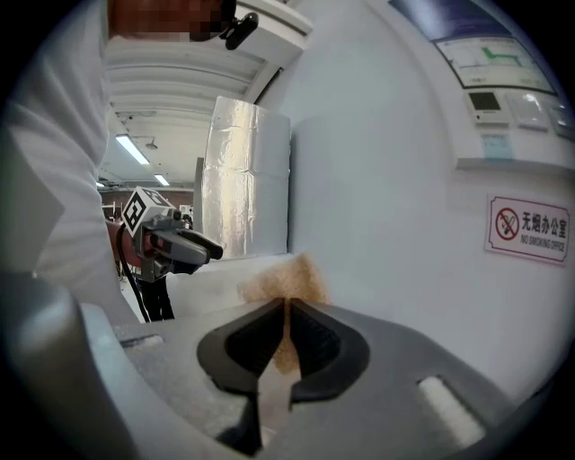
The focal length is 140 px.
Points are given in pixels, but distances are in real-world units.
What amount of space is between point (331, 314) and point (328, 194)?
1.496 feet

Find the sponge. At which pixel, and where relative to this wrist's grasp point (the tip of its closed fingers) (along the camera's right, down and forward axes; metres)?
[286,278], offset (0.004, -0.011, 0.008)

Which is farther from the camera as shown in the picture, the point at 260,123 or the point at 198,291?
the point at 260,123

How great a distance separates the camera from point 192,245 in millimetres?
184

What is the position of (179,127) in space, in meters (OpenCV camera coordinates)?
(-1.793, -1.684, 1.521)

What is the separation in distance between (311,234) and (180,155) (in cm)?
378.3

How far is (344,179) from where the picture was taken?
42.0cm

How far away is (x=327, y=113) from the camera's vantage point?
1.459 ft

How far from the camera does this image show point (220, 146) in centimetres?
42.8

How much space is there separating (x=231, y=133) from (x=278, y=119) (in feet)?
0.826

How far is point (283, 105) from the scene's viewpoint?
692mm

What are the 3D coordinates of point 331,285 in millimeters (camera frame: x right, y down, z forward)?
(156, 205, 471)

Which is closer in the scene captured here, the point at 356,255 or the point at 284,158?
the point at 356,255

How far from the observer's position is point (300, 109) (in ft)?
1.874

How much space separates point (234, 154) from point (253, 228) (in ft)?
1.000

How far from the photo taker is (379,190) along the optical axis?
33.1 centimetres

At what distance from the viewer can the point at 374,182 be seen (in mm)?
341

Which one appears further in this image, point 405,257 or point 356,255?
point 356,255
